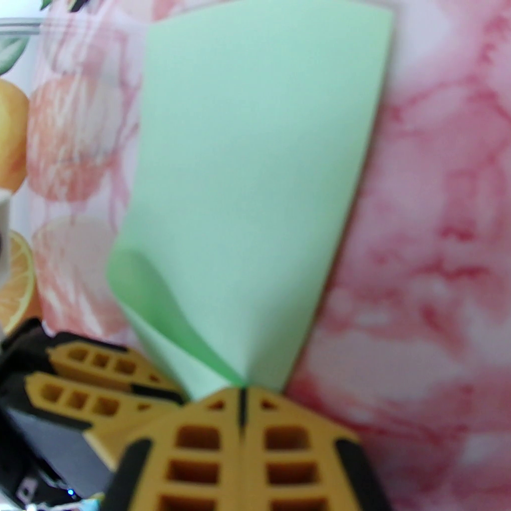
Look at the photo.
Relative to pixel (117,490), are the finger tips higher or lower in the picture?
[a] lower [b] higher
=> b
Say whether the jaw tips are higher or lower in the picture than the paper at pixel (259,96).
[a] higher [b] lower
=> b
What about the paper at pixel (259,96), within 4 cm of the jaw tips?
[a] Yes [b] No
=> b
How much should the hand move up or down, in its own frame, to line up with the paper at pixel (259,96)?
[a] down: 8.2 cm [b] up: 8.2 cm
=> b
